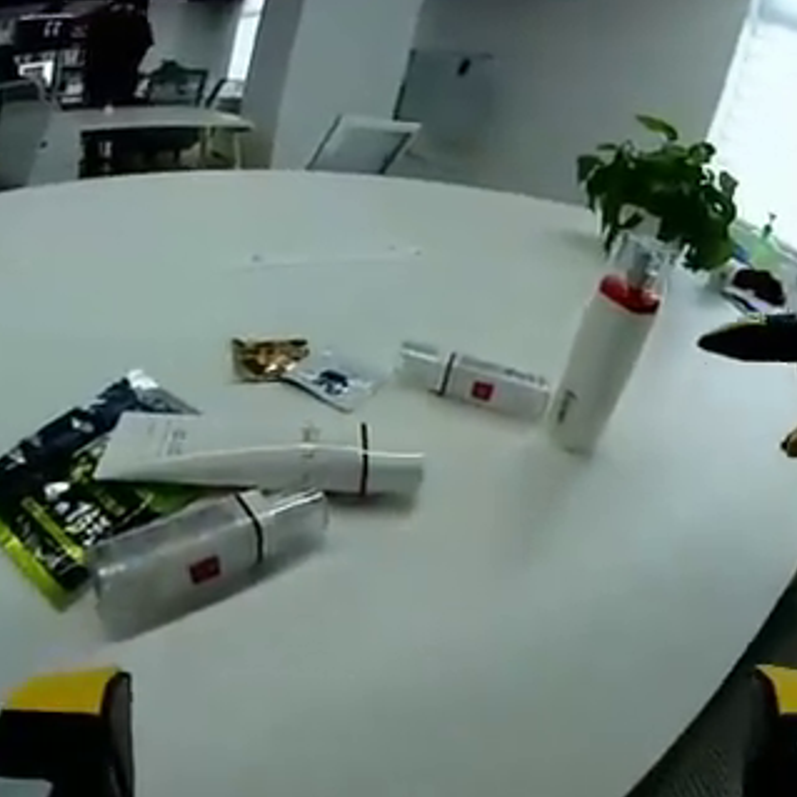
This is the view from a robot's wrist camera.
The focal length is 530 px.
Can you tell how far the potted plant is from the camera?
Approximately 35.0 in
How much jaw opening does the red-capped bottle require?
Approximately 1.8 in
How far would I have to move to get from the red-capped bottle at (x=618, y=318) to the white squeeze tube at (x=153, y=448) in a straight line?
Approximately 12.0 in
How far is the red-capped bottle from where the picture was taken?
Approximately 13.3 in
